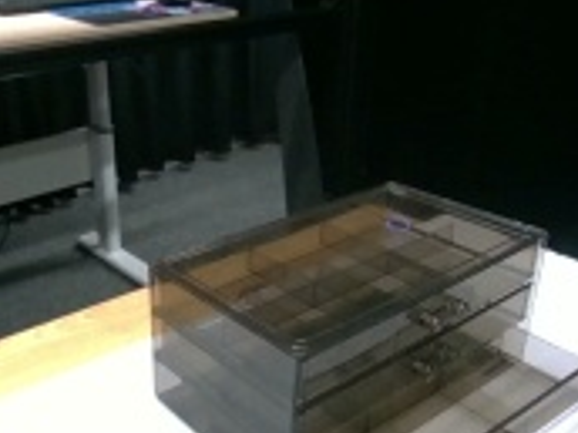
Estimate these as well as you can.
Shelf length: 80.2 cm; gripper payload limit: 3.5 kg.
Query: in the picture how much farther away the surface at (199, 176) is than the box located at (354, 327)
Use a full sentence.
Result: Subtracting the depth of the box located at (354, 327) from that of the surface at (199, 176) gives 2.38m.
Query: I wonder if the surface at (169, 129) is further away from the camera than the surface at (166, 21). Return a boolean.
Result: true
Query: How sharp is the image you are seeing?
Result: Blurry and low resolution
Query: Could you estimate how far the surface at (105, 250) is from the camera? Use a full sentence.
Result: From where the picture was taken, the surface at (105, 250) is about 2.04m away.
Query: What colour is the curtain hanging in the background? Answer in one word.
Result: Black
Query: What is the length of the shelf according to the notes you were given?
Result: The shelf is 80.2 cm long.
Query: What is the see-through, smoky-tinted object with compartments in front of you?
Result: It is a clear tinted organizer box with drawers.
